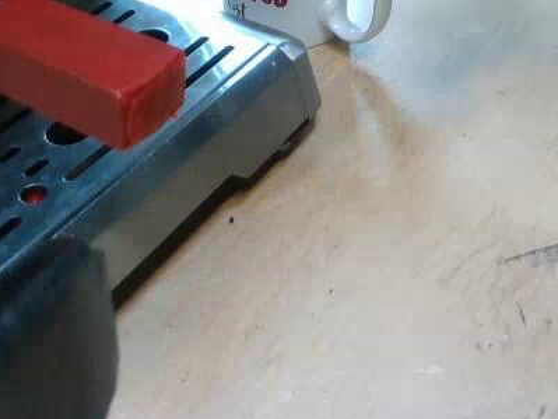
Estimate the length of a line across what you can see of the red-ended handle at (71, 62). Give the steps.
Actual span ≈ 2.4 cm
Edges: (49, 117), (91, 16)
Apparent span = √((91 − 49)² + (117 − 16)²) = 109 px
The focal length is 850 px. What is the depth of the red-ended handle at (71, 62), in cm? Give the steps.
Distance = focal length × actual span / apparent span = 850 × 2.4 / 109 = 18.7 cm
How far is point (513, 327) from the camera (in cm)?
36.5
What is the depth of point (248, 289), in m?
0.38
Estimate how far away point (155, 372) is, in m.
0.34
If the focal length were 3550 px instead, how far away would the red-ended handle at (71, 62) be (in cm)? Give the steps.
Distance = focal length × actual span / apparent span = 3550 × 2.4 / 109 = 78.2 cm
